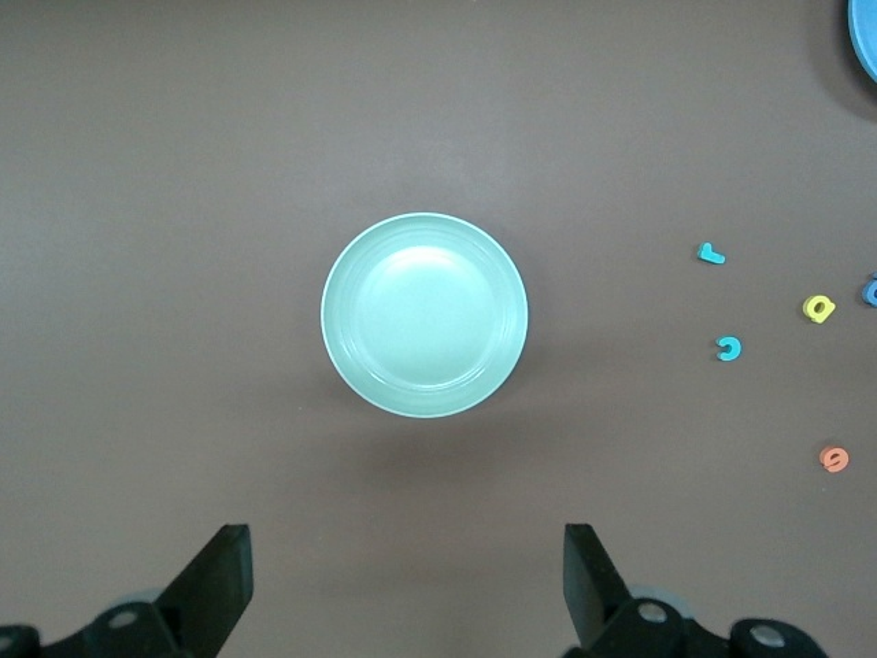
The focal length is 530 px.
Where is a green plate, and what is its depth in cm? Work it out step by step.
Pixel: (425, 298)
Opposite edges: (321, 315), (526, 315)
Span in the image = 526 − 321 = 205 px
True span ≈ 19.5 cm
Distance from the camera = focal length × true span / span in the image = 530 × 19.5 / 205 = 50.4 cm
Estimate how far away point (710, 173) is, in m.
0.513
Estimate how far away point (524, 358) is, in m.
0.537
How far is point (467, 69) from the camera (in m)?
0.498
